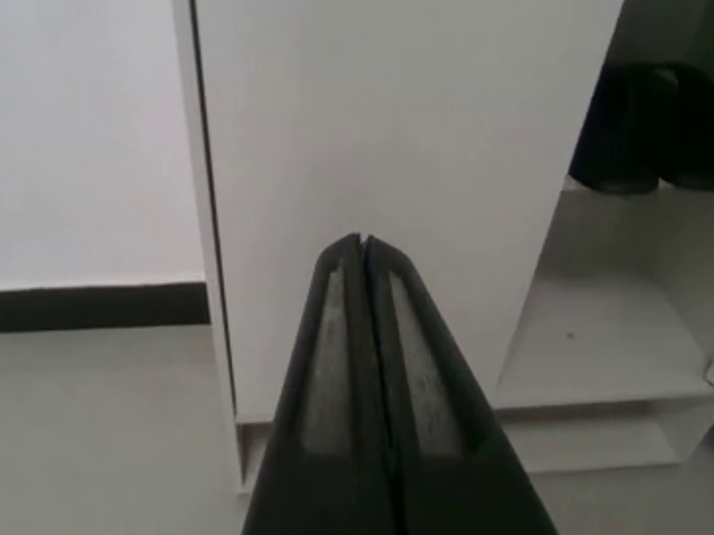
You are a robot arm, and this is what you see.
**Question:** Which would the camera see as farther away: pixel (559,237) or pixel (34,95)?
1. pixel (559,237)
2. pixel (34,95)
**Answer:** 1

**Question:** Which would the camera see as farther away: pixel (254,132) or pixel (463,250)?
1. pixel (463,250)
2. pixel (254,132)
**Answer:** 1

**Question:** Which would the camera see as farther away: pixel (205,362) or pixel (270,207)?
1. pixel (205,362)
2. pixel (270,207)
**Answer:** 1

